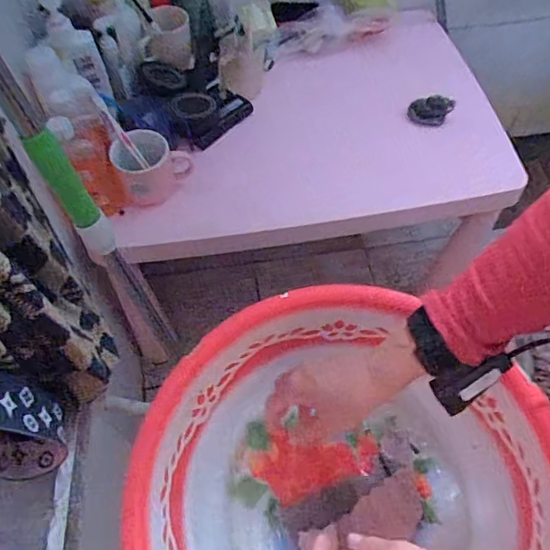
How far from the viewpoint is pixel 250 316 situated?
540mm

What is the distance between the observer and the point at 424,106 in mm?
900

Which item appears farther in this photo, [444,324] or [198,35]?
[198,35]

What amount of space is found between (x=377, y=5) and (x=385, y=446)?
84.5cm

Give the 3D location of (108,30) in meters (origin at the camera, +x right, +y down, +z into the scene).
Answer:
(-0.285, -0.420, 0.873)

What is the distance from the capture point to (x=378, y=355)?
437 mm

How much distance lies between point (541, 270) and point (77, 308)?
31.8cm

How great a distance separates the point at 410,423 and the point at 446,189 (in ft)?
2.81

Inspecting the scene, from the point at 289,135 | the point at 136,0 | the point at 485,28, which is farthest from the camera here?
the point at 485,28

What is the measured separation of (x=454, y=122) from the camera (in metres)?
1.20

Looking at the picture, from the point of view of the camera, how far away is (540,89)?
1417 mm

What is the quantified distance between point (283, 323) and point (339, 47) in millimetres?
701

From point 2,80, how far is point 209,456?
1.432 ft

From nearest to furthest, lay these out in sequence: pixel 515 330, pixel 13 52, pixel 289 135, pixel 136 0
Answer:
pixel 515 330 → pixel 13 52 → pixel 136 0 → pixel 289 135

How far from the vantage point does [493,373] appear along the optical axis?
1.378ft

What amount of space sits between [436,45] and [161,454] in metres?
1.02

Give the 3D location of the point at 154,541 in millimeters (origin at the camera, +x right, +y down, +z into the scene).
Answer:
(-111, 244, 466)

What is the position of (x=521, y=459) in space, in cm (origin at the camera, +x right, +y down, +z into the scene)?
(22.9, 17.2, 47.3)

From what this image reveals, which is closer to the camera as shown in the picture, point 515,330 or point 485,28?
point 515,330

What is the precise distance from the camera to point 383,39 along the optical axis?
105.3 centimetres

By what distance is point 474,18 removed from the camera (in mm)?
1145

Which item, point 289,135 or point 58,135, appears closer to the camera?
point 58,135

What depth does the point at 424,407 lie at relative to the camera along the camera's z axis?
1.841 ft
